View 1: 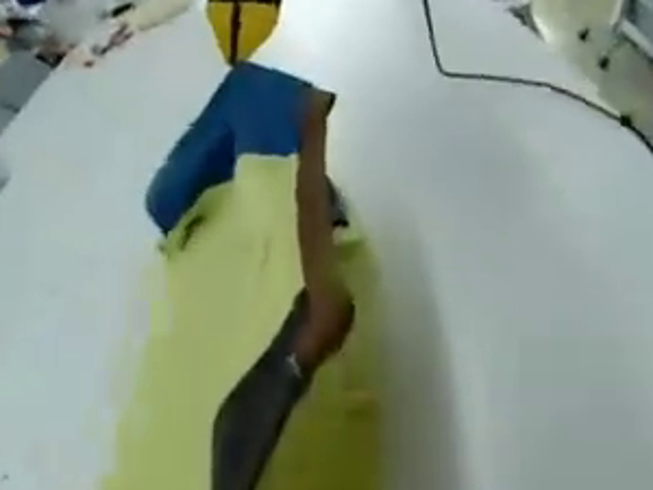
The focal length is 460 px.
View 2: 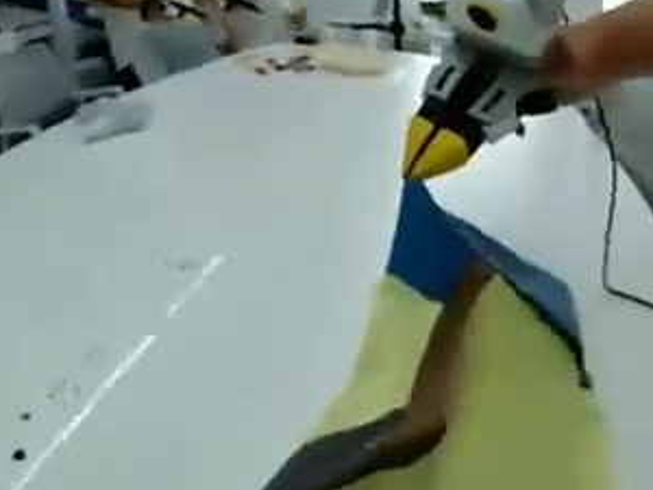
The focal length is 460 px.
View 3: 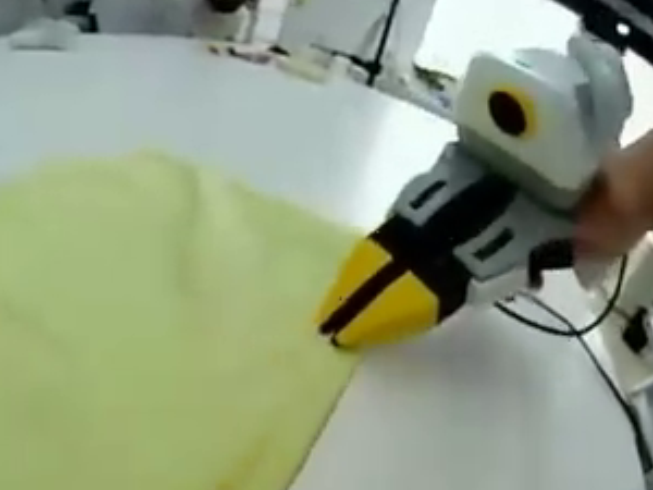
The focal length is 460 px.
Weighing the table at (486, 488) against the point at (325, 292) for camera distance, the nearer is the table at (486, 488).
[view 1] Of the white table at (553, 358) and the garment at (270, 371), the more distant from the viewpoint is the white table.
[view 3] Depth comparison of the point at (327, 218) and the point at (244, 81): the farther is the point at (244, 81).
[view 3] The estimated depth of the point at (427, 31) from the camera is 5217 millimetres.
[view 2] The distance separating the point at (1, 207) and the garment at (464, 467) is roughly 640 millimetres.
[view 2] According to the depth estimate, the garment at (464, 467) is 246 millimetres from the camera.
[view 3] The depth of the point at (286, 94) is 840 millimetres.
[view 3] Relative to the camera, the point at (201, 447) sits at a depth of 135 millimetres.
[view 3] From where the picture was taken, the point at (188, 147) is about 390 millimetres away.
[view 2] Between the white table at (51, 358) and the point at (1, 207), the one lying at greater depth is the point at (1, 207).
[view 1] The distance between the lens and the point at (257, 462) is 120 millimetres.
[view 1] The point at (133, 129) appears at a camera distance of 666 millimetres.
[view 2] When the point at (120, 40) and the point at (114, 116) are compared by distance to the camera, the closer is the point at (114, 116).
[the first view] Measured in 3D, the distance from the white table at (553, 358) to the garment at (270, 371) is 207 millimetres.
